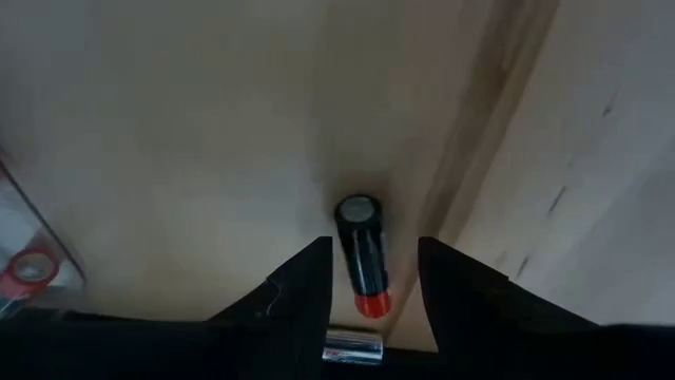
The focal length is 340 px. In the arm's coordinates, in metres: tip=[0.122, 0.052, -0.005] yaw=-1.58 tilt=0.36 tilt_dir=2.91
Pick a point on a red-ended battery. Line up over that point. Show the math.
Red-ended battery: pixel (360, 207)
Spot straight below the gripper: (373, 250)
Offset right in the image ≈ -0.005 m
Offset up in the image ≈ 0.018 m
Image right, in the arm's axes = (cos(yaw), sin(yaw)) = (cos(-1.58), sin(-1.58)) = (-0.009, -1.000)
Image up, in the arm's axes = (-sin(yaw), cos(yaw)) = (1.000, -0.009)
Move = offset right × image right + offset up × image up = -0.005 × (-0.009, -1.000) + 0.018 × (1.000, -0.009) = (0.018, 0.005) m
Target = tip + move = (0.122, 0.052) + (0.018, 0.005) = (0.140, 0.057) m
Distance to move = √(0.018² + 0.005²) = 0.019 m
Already lined up (within 0.02 m)? 0.019 < 0.02, so yes
